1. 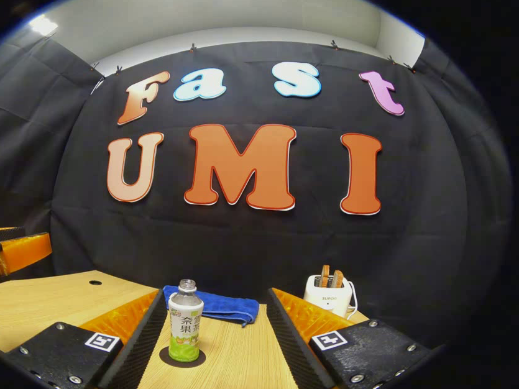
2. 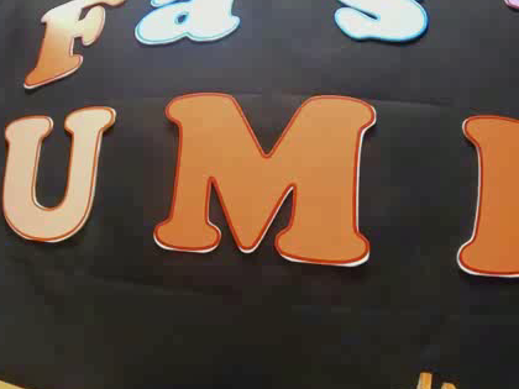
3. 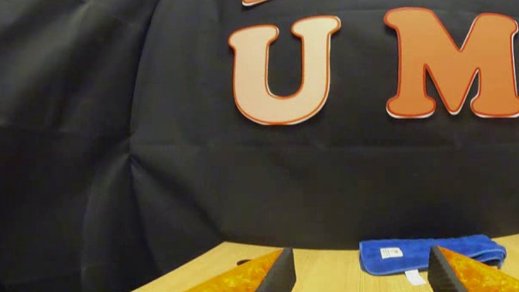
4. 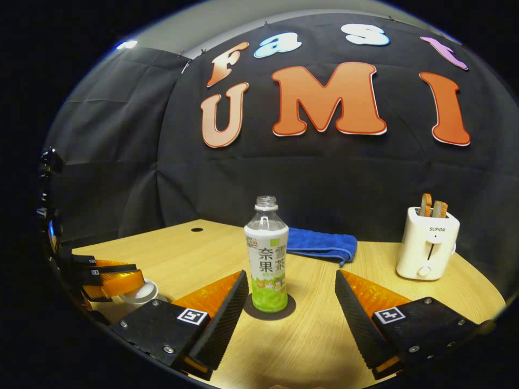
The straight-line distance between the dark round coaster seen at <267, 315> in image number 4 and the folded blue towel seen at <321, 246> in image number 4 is 270 mm.
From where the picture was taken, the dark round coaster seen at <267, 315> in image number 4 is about 221 mm away.
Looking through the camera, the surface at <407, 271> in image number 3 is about 497 mm away.
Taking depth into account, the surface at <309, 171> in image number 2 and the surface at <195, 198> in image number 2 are 188 mm apart.
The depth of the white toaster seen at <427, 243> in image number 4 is 205 mm.
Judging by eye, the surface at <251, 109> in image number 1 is 662 mm from the camera.
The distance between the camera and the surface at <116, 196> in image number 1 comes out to 624 mm.
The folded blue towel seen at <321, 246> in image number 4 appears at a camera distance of 428 mm.
